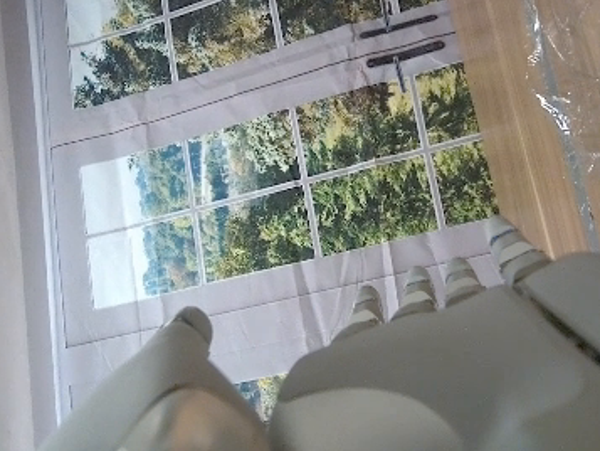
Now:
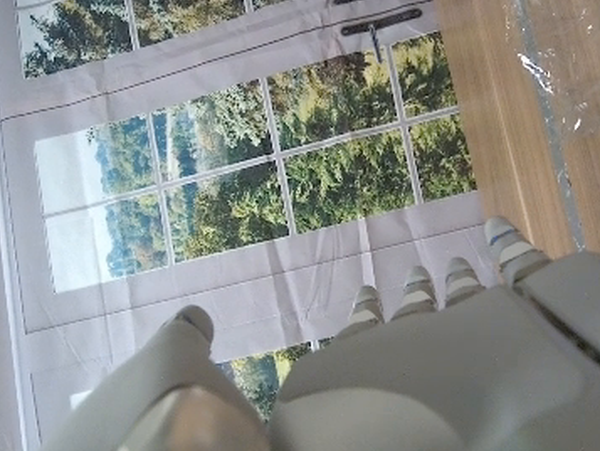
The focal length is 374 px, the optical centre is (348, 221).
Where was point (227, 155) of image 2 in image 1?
[257, 180]
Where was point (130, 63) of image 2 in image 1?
[169, 94]
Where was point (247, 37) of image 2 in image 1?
[279, 70]
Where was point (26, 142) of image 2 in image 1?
[72, 167]
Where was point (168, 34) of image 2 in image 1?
[205, 68]
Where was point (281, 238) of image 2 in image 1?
[307, 260]
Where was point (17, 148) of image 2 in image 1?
[65, 174]
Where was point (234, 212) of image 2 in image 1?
[263, 235]
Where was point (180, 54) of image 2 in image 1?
[216, 86]
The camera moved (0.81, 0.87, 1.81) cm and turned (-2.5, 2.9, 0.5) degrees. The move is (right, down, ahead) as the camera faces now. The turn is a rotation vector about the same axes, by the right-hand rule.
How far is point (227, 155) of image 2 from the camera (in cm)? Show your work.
Match in image 1: (257, 180)
Lens distortion: small
Without the rotation = (257, 180) rotated by (2.5, -2.9, -0.5) degrees = (236, 164)
Disparity in x = 236 - 227 = 9 px, too small to triangulate
Depth by eye ~ 58.7 cm
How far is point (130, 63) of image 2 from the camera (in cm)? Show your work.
Match in image 1: (169, 94)
Lens distortion: small, but non-square pixels can throw off triangulation
Depth by eye ~ 61.4 cm
